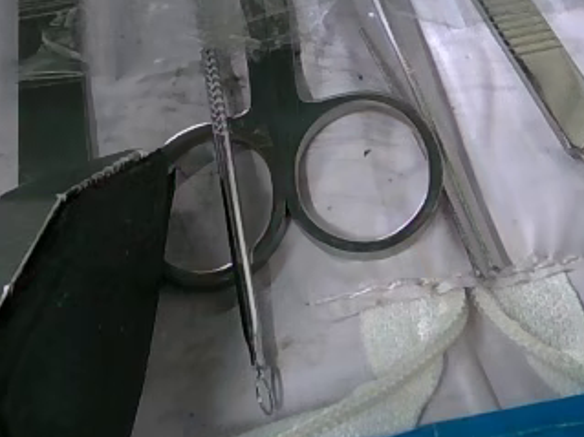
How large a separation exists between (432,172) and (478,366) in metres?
0.029

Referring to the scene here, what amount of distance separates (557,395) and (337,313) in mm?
28

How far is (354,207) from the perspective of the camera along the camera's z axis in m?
0.102

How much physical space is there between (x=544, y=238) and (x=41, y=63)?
0.084 m

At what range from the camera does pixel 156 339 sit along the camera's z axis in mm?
96

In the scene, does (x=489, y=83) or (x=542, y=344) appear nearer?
(x=542, y=344)

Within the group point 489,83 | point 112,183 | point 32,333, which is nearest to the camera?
point 32,333

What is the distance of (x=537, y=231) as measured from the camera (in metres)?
0.097

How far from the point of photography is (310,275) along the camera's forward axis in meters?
0.098

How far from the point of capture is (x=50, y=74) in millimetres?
116

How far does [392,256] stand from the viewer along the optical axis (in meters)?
0.098

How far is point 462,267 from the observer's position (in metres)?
0.096

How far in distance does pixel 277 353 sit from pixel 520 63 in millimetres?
60

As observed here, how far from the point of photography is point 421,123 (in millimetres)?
108

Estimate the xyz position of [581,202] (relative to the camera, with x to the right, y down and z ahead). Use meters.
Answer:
(0.040, -0.002, 0.099)

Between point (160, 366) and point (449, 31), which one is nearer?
point (160, 366)

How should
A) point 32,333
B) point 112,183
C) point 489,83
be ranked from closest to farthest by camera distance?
point 32,333
point 112,183
point 489,83

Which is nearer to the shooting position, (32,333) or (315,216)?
(32,333)

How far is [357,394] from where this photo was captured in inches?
3.50

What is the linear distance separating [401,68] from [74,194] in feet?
0.192

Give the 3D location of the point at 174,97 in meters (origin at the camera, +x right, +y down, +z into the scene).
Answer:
(-0.019, -0.019, 0.113)

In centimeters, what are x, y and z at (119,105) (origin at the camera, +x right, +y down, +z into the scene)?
(-2.7, -1.8, 11.3)
